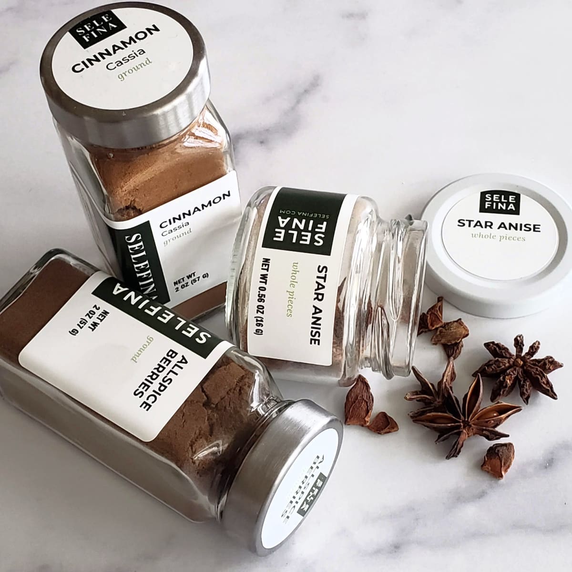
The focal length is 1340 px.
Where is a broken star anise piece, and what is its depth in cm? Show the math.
Position in the image: (468, 418)
Edge pixels: (414, 422), (520, 407)
Size in the image = √((520 − 414)² + (422 − 407)²) = 107 px
Actual size ≈ 3.3 cm
Distance from the camera = focal length × actual size / size in the image = 1340 × 3.3 / 107 = 41.3 cm
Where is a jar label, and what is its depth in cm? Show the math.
Position in the image: (122, 355)
Edge pixels: (37, 333), (204, 376)
Size in the image = √((204 − 37)² + (376 − 333)²) = 172 px
Actual size ≈ 4.9 cm
Distance from the camera = focal length × actual size / size in the image = 1340 × 4.9 / 172 = 38.2 cm
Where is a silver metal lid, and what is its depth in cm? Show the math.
Position in the image: (282, 476)
Edge pixels: (243, 544), (322, 409)
Size in the image = √((322 − 243)² + (544 − 409)²) = 156 px
Actual size ≈ 4.4 cm
Distance from the camera = focal length × actual size / size in the image = 1340 × 4.4 / 156 = 37.8 cm
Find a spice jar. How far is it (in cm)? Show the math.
Position in the image: (326, 286)
Edge pixels: (238, 232), (413, 339)
Size in the image = √((413 − 238)² + (339 − 232)²) = 205 px
Actual size ≈ 6.1 cm
Distance from the camera = focal length × actual size / size in the image = 1340 × 6.1 / 205 = 39.9 cm
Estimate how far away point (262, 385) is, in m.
0.389
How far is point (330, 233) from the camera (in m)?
0.396
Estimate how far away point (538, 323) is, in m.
0.442
